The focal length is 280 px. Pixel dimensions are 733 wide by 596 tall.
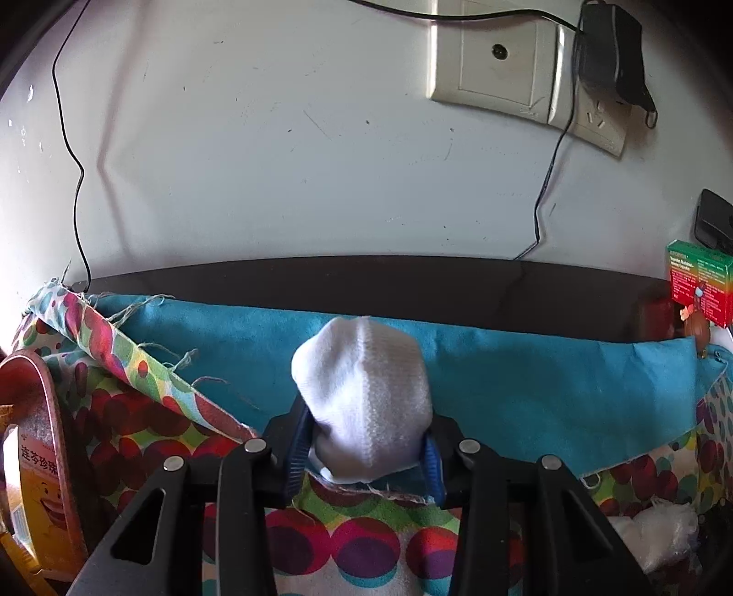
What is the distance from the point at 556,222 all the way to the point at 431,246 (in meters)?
0.11

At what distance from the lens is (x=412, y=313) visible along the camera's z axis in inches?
6.73

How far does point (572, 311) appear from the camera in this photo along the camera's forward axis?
0.17 meters

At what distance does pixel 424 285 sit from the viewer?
18.8 cm

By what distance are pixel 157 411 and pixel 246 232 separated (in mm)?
139

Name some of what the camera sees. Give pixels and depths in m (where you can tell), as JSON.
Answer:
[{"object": "yellow packet", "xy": [36, 495]}, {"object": "rolled white sock", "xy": [364, 394], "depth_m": 0.086}, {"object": "turquoise cloth", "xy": [526, 376], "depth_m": 0.132}]

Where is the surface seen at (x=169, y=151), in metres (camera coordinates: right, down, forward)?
(-0.133, -0.113, 0.135)

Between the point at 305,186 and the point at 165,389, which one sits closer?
the point at 165,389

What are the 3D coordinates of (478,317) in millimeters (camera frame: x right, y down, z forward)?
(74, 1, 169)

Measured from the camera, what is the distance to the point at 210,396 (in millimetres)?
114

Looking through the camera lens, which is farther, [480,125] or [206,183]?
[206,183]

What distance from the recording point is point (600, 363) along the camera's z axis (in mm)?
133

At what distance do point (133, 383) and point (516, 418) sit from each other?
0.661ft

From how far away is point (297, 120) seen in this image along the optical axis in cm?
13.4

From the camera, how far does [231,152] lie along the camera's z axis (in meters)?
0.14

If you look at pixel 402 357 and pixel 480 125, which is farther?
pixel 480 125

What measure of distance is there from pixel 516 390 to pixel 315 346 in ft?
0.34

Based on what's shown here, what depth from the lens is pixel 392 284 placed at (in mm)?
189
